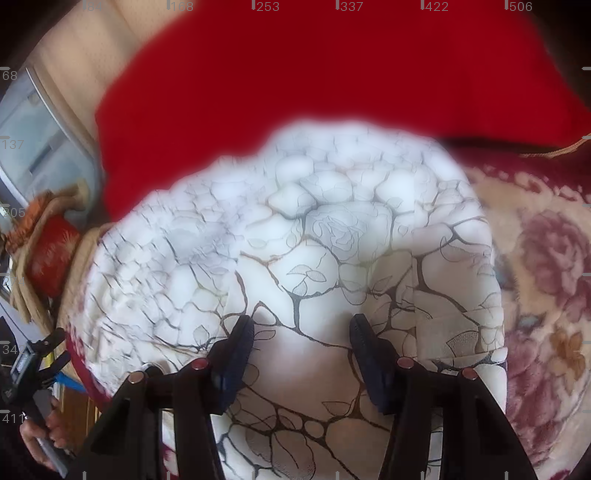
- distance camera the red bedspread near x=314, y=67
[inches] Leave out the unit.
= 10.5
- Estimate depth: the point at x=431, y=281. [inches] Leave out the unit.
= 4.9
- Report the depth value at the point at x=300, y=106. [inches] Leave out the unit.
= 11.9
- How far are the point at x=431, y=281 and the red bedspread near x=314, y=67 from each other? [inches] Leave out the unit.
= 13.8
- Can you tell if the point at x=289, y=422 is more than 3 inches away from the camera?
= Yes.
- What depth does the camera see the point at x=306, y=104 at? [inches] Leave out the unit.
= 11.7
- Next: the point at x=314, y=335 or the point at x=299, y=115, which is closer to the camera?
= point at x=314, y=335
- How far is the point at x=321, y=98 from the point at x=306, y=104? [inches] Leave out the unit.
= 1.1
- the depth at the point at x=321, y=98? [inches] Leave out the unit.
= 11.3
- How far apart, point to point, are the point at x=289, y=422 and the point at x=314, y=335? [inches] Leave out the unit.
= 2.2
